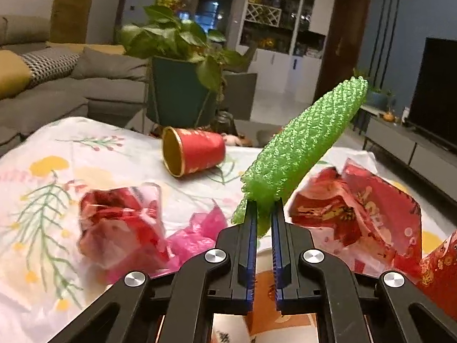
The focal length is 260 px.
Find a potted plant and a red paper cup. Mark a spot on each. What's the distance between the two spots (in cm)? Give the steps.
Potted plant: pixel (186, 83), depth ≈ 52.1 cm
Red paper cup: pixel (190, 151), depth ≈ 34.9 cm
Offset across the image ≈ 15.1 cm
Depth offset = 52.1 - 34.9 = 17.2 cm
Total distance = √(offset across the image² + depth offset²) = √(15.1² + 17.2²) = 22.9 cm
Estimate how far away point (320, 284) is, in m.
0.069
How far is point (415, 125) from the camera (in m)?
2.056
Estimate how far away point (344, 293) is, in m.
0.061
